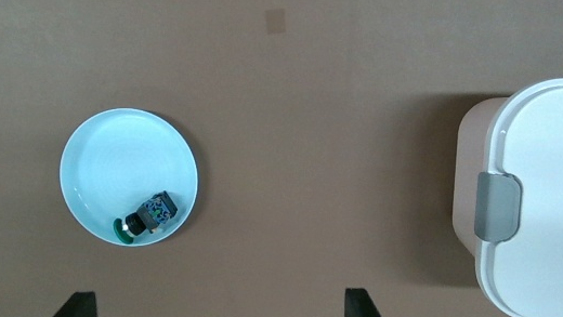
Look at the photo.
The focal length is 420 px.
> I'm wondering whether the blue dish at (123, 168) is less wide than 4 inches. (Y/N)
N.
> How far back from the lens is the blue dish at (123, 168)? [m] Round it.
0.56 meters.
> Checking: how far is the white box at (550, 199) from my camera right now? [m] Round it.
Its depth is about 0.38 meters.
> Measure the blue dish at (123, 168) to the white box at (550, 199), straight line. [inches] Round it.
About 19 inches.
